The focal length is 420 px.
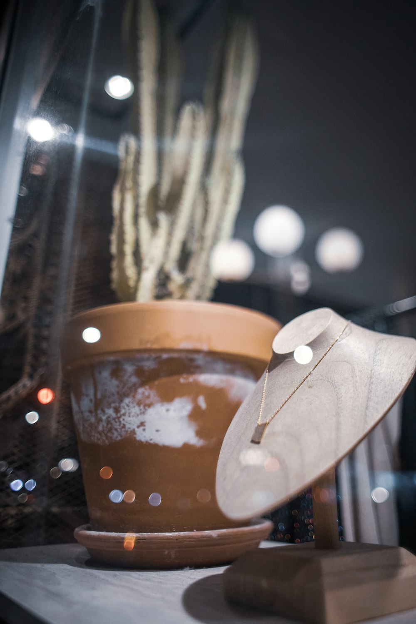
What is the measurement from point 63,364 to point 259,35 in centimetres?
124

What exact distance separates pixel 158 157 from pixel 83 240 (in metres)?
0.28

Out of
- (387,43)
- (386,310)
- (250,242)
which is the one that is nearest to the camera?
(386,310)

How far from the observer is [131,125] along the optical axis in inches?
34.8

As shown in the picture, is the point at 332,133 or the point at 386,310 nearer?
the point at 386,310

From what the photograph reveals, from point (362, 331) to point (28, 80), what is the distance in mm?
605

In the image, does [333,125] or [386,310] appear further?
[333,125]

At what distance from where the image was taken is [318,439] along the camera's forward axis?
0.34 metres

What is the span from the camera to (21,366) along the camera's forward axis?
2.67 feet

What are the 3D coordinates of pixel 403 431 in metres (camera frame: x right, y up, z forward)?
(0.38, -0.23, 0.82)

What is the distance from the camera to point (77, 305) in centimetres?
95

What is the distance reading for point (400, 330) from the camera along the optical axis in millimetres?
1190

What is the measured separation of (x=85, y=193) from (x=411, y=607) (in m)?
1.02

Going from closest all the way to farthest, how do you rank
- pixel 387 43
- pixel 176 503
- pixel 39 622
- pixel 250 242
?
pixel 39 622
pixel 176 503
pixel 387 43
pixel 250 242

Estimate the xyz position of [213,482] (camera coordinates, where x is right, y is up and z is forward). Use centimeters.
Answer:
(1, -23, 57)

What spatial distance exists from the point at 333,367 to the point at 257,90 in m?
1.38

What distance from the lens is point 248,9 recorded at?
1.12 metres

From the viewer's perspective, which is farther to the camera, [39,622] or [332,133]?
[332,133]

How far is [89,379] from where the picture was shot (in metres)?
0.61

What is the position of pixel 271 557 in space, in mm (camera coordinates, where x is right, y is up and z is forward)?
(54, -212, 365)

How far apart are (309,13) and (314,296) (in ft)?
5.93

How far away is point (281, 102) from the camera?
1.56 meters

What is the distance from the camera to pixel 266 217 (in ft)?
6.50
